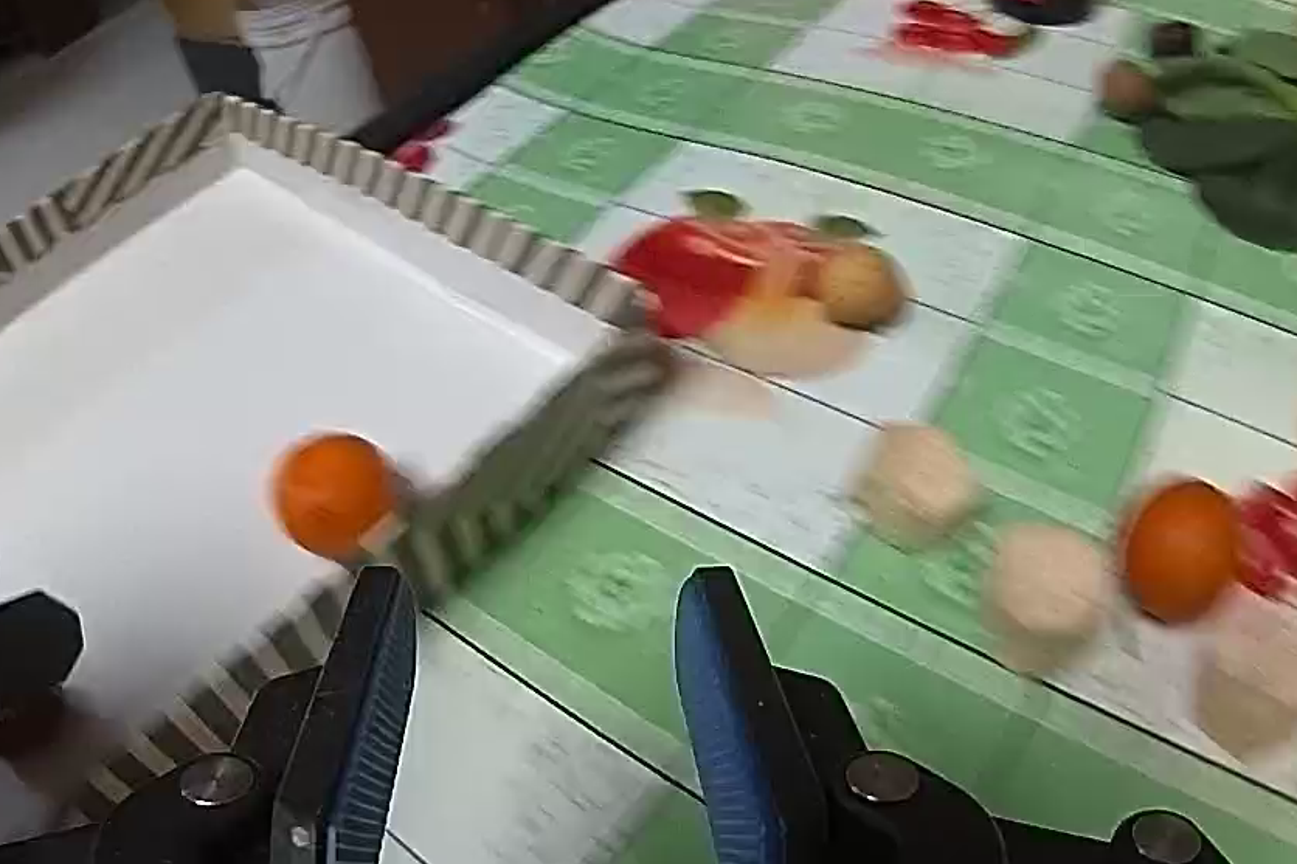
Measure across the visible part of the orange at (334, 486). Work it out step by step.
Actual size ≈ 3.1 cm
Opposite edges: (290, 537), (372, 444)
Apparent size = √((372 − 290)² + (537 − 444)²) = 124 px
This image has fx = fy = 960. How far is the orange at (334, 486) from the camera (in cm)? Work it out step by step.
Depth = focal length × actual size ÷ apparent size = 960 × 3.1 ÷ 124 = 24.0 cm
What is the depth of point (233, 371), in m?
0.294
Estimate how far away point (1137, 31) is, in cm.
35.0
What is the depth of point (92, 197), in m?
0.338
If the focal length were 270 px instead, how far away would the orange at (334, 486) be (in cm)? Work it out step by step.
Depth = focal length × actual size ÷ apparent size = 270 × 3.1 ÷ 124 = 6.8 cm
